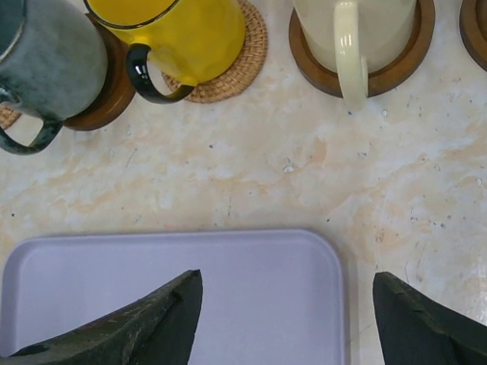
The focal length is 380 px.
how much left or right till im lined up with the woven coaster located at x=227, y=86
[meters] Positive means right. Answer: -0.053
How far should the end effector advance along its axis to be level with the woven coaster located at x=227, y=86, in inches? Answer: 8.2
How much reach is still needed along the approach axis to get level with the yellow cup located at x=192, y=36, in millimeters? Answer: 182
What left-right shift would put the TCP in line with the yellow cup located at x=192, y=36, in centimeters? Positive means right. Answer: -6.7
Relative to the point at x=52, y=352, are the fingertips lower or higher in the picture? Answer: higher
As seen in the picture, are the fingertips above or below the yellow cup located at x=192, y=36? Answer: below
